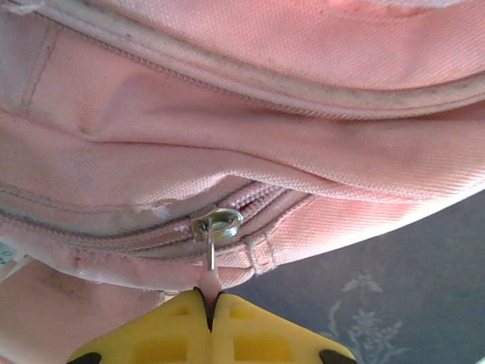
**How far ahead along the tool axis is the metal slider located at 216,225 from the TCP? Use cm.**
The metal slider located at 216,225 is 0.8cm ahead.

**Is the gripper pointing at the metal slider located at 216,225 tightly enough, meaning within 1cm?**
Nope

